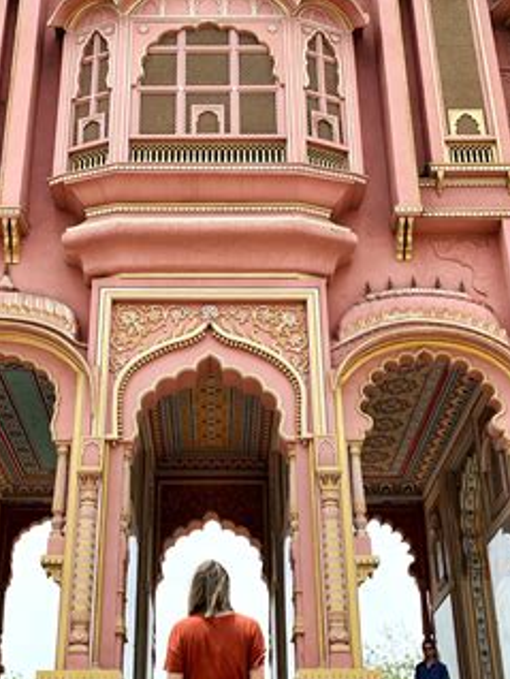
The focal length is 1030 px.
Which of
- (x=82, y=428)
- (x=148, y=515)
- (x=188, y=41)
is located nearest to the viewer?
(x=82, y=428)

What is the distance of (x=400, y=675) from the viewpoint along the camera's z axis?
5185cm

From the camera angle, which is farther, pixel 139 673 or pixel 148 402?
pixel 139 673

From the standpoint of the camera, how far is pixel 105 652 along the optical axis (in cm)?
1051

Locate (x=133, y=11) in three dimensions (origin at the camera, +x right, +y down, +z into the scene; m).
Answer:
(-1.69, -4.55, 14.14)

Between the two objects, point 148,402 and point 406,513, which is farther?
point 406,513

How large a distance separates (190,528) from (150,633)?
7.61 ft

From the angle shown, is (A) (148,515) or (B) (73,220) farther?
(A) (148,515)

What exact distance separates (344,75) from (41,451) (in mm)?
8522

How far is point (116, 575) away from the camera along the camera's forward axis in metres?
10.9

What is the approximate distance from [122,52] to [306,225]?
3.69 metres

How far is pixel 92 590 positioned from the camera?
423 inches

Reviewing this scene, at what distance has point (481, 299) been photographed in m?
12.9

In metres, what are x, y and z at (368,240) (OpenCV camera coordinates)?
(1.46, -1.29, 13.34)

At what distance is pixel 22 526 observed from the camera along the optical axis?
63.3 ft

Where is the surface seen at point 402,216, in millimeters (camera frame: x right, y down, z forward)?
(1851, -1548, 13006)

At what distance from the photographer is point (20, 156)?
13.1m

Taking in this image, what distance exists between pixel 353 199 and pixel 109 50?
12.9 feet

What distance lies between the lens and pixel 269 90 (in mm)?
13589

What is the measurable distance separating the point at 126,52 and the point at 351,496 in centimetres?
668

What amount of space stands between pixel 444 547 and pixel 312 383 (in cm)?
709

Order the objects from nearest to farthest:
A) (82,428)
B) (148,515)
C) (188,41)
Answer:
(82,428) → (188,41) → (148,515)

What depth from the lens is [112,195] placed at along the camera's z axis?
41.4 ft
